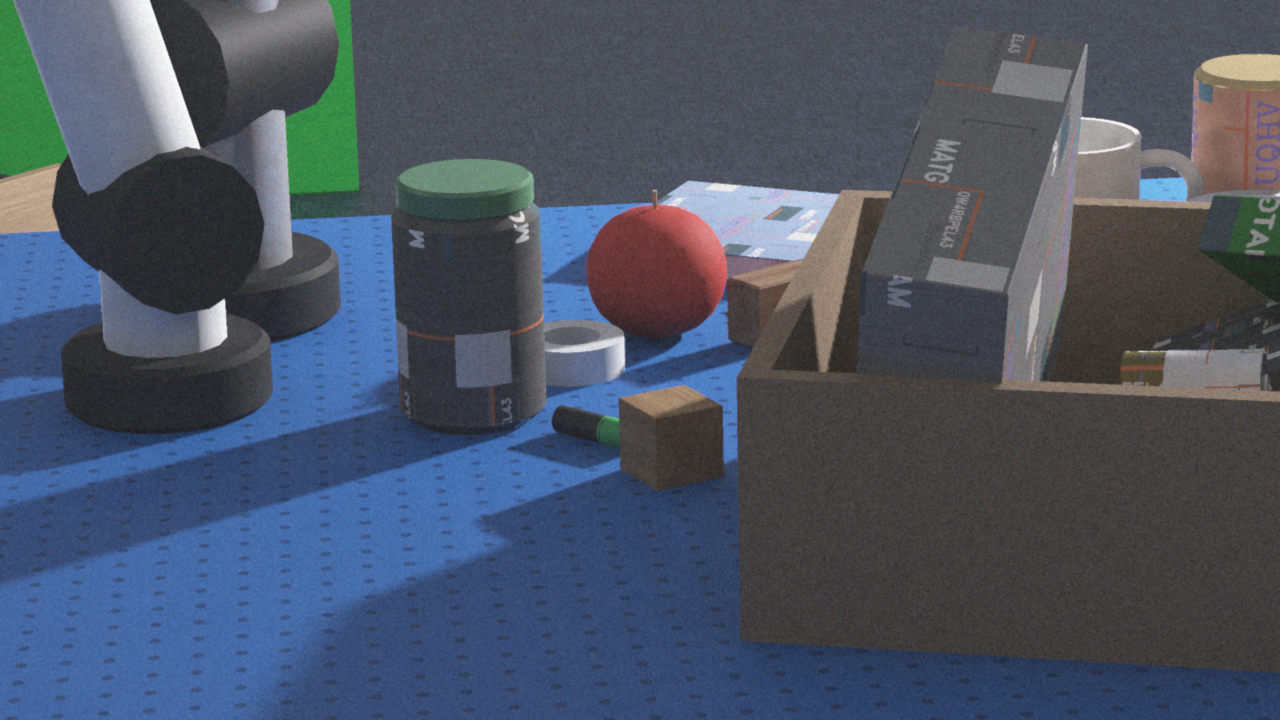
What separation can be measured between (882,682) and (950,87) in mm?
275

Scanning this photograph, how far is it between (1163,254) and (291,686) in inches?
19.93

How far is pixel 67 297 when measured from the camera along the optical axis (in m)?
2.038

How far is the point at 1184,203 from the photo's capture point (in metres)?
1.731

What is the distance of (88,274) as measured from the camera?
2.082 metres

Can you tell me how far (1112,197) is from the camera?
6.585ft

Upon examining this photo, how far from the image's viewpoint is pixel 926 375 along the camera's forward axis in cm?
148.2

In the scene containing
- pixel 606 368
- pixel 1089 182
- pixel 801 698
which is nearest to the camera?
pixel 801 698

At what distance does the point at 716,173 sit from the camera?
4785 millimetres

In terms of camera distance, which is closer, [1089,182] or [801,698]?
[801,698]

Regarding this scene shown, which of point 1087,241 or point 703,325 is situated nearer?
point 1087,241

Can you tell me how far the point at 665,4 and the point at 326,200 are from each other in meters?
1.251

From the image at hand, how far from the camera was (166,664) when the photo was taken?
4.985ft

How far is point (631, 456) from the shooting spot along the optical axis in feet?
5.668

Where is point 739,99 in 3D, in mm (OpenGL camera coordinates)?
(146, 382, -5177)

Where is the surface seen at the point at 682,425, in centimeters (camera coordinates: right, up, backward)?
(2.1, -3.2, -170.7)

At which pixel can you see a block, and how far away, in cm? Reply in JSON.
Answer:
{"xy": [671, 437], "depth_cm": 170.5}

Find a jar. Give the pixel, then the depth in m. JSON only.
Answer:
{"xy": [468, 296], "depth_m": 1.766}

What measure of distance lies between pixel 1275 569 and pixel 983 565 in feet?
0.399
